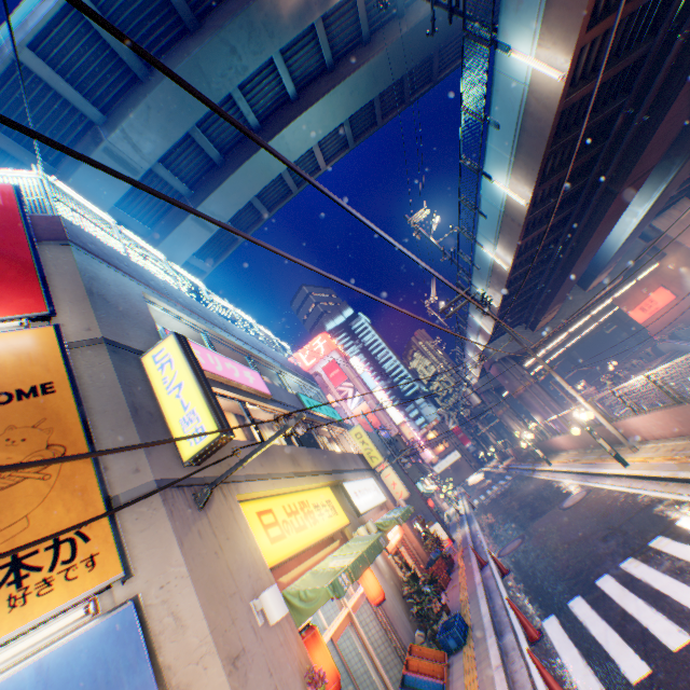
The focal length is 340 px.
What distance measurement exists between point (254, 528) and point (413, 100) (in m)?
29.5

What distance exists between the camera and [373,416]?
5275 centimetres

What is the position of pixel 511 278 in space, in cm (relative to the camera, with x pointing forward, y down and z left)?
(1981, -381, -957)

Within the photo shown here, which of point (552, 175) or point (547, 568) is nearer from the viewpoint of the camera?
point (547, 568)

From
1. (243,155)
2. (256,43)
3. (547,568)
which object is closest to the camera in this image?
(547,568)

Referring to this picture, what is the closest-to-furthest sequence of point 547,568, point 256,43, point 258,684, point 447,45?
point 258,684, point 547,568, point 256,43, point 447,45

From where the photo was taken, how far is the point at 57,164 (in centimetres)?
1684

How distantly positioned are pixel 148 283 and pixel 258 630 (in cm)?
875

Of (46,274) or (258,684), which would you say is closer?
(258,684)

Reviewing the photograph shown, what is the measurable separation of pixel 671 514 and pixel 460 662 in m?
6.09

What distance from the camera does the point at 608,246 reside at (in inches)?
934

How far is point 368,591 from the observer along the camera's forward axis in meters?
9.06

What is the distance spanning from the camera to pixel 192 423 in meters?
6.16

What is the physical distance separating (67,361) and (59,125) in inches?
667

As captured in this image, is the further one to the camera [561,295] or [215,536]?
[561,295]

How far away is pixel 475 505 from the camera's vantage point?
29.9 metres

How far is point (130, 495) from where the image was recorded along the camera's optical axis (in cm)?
493

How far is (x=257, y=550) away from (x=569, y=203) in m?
19.1

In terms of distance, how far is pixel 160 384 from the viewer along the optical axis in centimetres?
663

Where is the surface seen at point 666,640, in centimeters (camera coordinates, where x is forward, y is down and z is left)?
(523, 449, -488)

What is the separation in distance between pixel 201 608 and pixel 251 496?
3038 mm

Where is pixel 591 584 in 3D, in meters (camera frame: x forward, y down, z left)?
(7.85, 5.46, -5.60)

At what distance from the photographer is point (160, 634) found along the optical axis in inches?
162
